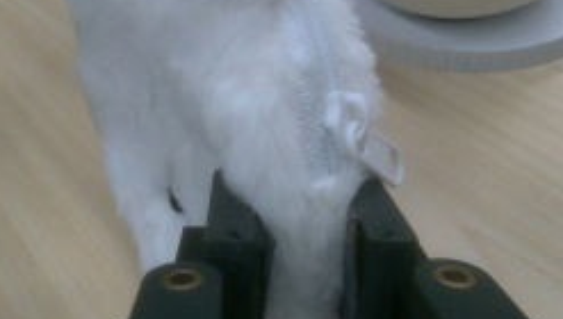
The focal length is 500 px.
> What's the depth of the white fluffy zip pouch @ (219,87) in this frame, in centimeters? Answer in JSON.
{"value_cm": 9.0}
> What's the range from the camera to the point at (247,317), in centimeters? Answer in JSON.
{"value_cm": 7.9}
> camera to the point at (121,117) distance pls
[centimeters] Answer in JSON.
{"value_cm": 15.5}
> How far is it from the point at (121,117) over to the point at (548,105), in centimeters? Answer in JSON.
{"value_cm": 19.9}
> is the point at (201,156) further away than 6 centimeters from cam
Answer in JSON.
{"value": true}
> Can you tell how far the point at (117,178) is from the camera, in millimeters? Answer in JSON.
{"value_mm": 166}
